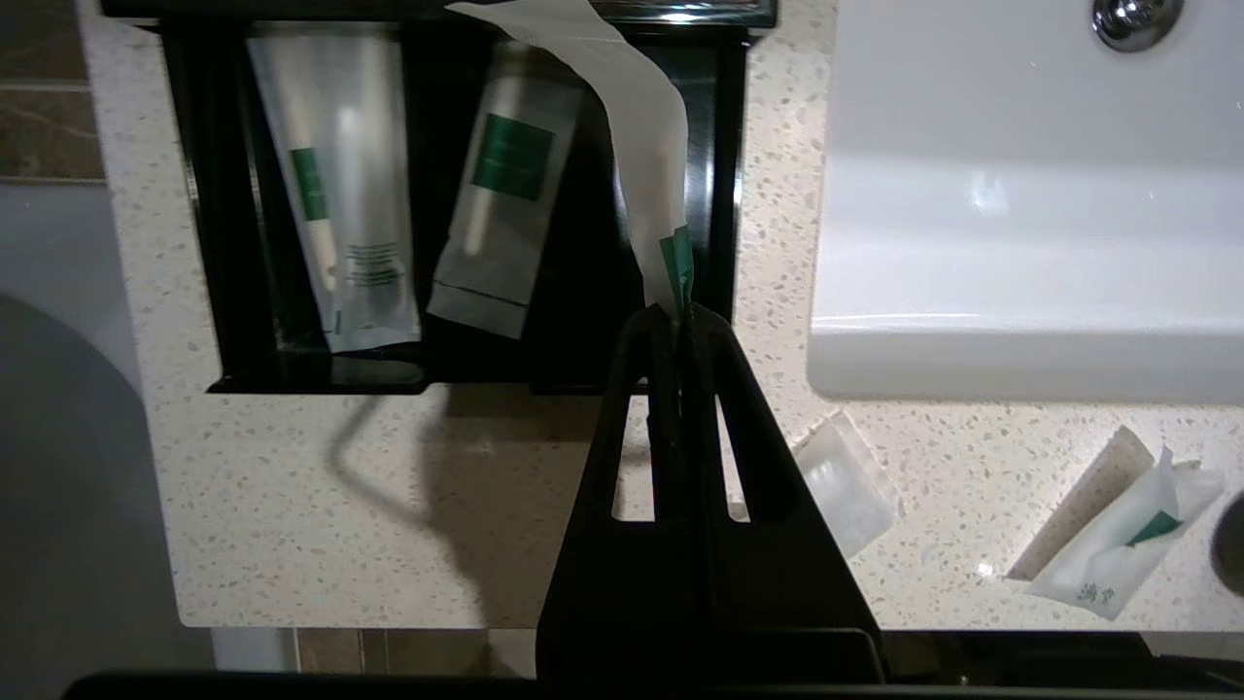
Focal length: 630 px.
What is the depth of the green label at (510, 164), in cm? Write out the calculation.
Real size: about 2.8 cm
Opposite edges: (504, 193), (521, 123)
Apparent size = sqrt((521 - 504)^2 + (193 - 123)^2) = 72 px
Depth = focal length * real size / apparent size = 630 * 2.8 / 72 = 24.5 cm
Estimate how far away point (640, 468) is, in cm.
30.6
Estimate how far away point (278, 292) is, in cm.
27.4
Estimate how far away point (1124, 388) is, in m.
0.33
